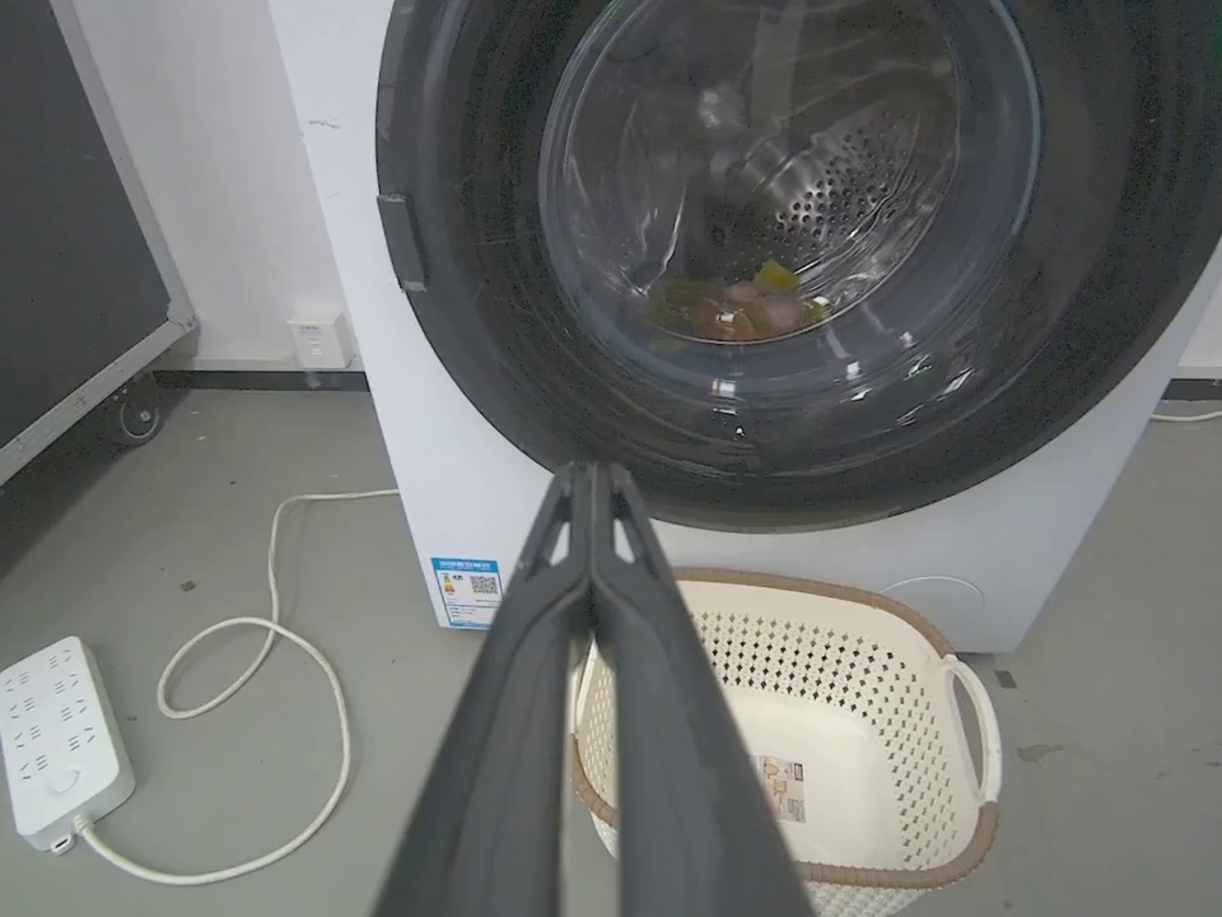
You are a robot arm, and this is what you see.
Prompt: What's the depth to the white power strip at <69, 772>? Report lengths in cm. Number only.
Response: 58.0

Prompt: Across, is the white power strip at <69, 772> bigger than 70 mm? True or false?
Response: True.

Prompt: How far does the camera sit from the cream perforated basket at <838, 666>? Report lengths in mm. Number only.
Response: 592

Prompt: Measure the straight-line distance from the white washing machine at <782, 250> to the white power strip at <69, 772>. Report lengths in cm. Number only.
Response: 80.4

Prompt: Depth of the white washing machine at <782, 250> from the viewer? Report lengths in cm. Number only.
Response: 44.7

